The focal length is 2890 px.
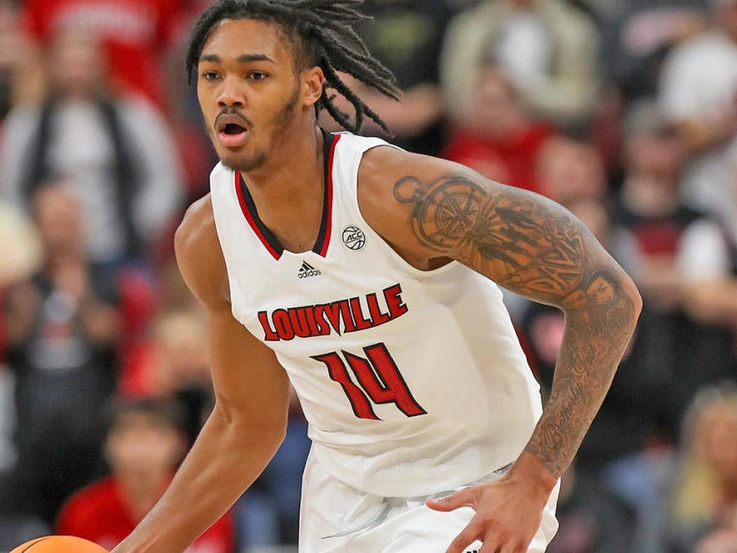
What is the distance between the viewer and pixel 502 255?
272 inches

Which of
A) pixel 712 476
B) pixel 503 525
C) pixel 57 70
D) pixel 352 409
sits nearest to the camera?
pixel 503 525

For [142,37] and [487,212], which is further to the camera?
[142,37]

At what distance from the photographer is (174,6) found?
19.6 meters

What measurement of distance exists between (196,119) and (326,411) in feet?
39.3

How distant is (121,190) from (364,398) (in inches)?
399

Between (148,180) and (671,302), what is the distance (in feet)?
12.8

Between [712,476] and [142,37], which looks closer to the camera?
[712,476]

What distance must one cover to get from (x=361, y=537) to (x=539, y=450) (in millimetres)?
1035

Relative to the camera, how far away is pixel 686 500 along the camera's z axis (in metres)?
13.3

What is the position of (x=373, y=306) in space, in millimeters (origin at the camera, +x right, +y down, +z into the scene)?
(14, 78, 7383)

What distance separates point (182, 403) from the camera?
1402cm

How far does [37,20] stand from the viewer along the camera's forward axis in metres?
19.4

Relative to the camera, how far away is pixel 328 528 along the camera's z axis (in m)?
7.94

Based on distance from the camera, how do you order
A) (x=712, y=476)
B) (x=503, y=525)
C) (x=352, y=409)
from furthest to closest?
(x=712, y=476), (x=352, y=409), (x=503, y=525)

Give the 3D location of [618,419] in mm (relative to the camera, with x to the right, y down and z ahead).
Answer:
(1266, 725, 14613)

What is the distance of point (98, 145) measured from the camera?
57.6ft

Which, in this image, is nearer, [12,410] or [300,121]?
[300,121]

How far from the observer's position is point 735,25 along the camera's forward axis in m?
18.1

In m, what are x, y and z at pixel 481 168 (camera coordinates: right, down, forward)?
(0.64, -0.62, 16.49)

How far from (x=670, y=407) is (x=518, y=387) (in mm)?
6954

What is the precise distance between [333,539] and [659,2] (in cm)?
1281

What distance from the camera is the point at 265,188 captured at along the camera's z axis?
7.51 meters
